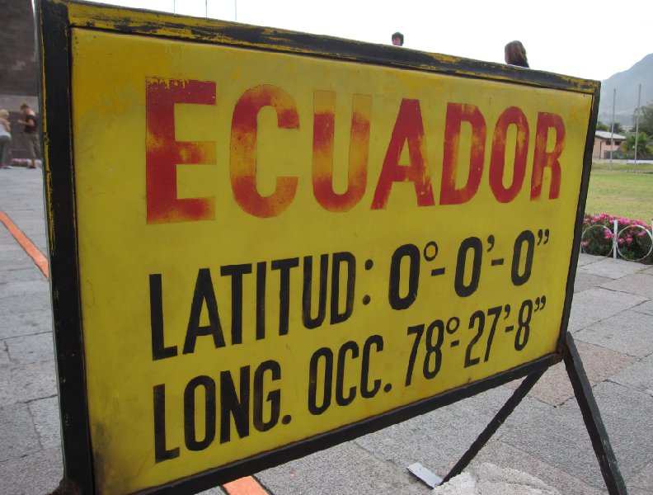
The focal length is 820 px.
- For this photo, is the stone paving slab at pixel (592, 365) or the surface at (223, 143) closer to the camera?
- the surface at (223, 143)
- the depth at the metal support stand at pixel (593, 419)?
- 2.04 m
- Tell me how far into the scene the red ecuador lettering at pixel (360, 154) sits, measured from the camera.
- 1.68 m
- Looking at this photo, what's the depth of the surface at (298, 206)?
- 1.63 m
- Could you check if the yellow sign is closer to the camera than 2.9 m? True or false?
- true
- the depth at the surface at (398, 413)?
- 1.82 m
